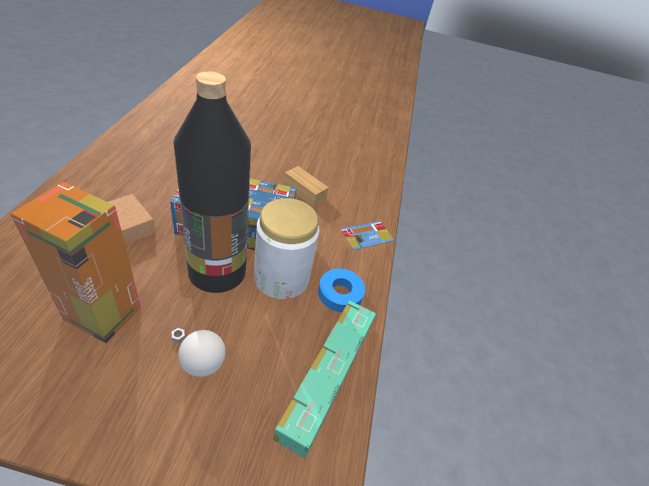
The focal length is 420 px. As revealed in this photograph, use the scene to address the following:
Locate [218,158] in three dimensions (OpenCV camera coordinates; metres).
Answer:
(-0.117, -0.093, 0.463)

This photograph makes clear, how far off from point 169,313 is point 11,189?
1806mm

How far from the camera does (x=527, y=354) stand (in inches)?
67.49

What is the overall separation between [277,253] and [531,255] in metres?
1.950

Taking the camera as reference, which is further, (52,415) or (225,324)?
(225,324)

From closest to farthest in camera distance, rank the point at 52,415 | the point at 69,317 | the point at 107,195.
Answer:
the point at 52,415 < the point at 69,317 < the point at 107,195

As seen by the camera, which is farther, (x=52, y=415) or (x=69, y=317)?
(x=69, y=317)

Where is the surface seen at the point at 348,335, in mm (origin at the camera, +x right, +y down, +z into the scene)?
(32, 126, 571)

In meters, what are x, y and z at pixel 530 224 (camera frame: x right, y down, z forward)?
(1.148, -0.105, 2.340)

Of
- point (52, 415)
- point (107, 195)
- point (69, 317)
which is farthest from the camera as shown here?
point (107, 195)

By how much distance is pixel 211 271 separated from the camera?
591 mm

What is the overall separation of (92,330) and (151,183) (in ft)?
1.066

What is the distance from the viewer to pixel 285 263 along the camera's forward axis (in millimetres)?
573

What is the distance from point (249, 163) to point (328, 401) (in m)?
0.301

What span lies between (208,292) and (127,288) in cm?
11.9

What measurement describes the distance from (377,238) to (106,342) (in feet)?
1.512

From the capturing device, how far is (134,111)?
931mm

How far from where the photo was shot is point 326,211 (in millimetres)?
796

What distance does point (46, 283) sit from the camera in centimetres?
50.1

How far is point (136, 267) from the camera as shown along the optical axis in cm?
63.6

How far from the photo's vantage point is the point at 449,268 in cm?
199.2

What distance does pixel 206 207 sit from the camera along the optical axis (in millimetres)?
507
